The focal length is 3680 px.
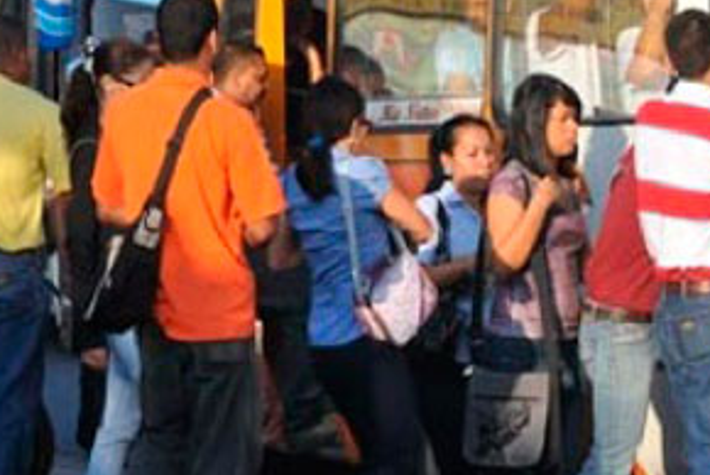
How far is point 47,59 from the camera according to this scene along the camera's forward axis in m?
30.3

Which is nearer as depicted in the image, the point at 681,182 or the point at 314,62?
the point at 681,182

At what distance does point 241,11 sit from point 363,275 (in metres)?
5.72

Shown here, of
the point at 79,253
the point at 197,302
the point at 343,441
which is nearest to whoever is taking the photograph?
the point at 197,302

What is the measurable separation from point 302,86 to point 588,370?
4.57 metres

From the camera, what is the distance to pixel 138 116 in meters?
10.2

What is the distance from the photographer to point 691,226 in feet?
35.5

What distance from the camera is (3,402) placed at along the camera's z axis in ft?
41.7

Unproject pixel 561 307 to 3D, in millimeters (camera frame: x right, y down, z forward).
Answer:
(642, 217, 11425)

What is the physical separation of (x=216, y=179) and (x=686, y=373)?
1.66 metres

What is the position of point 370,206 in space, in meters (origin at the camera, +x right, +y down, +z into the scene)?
(0.05, -0.09, 10.98)

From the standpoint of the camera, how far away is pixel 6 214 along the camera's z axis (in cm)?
1266

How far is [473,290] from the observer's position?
11.5 meters

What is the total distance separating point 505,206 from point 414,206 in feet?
1.27

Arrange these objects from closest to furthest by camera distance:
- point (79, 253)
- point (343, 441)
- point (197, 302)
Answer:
point (197, 302), point (79, 253), point (343, 441)

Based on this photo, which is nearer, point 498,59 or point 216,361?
point 216,361

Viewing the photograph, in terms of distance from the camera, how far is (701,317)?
1082 cm

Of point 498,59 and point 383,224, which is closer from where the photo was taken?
point 383,224

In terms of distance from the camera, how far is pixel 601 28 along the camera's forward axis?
42.6 ft

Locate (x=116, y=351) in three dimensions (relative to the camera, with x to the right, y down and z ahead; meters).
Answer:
(-0.77, 0.37, 11.96)

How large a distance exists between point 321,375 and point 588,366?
0.90m

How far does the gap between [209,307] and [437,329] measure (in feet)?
4.71

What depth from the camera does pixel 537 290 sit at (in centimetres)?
1135
